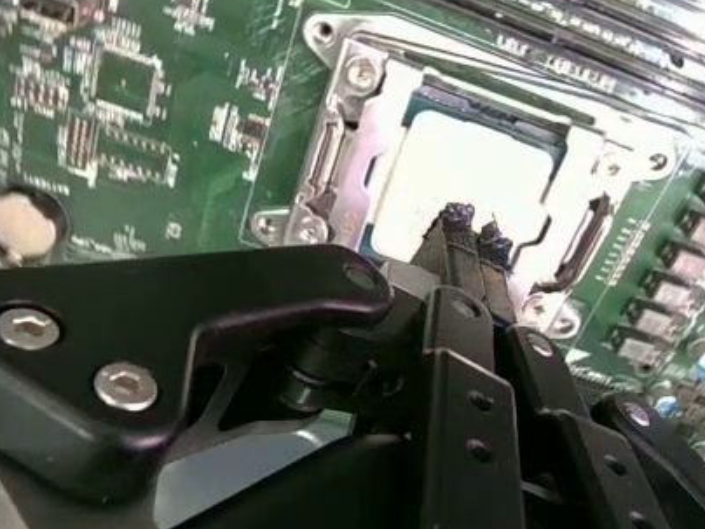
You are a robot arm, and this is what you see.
Q: How far away from the viewer does the spot at column 438, row 175 sit? A rough figure will do.
A: 182 mm
Q: The spot at column 629, row 182 is how far from the camera? A rough figure will do.
A: 183 mm
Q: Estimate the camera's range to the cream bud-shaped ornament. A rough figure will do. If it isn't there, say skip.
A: skip
Q: From this vantage point, how far off is the cpu? A rough figure will do. If it isn't there, say skip.
A: 180 mm
